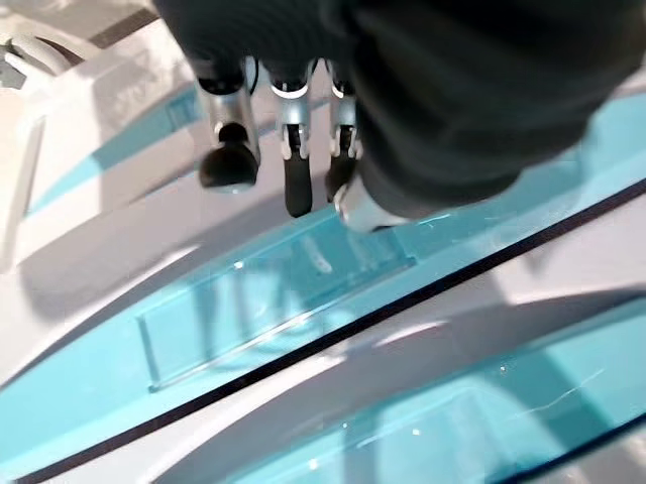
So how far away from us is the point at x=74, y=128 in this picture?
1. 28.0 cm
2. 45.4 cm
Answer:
2. 45.4 cm
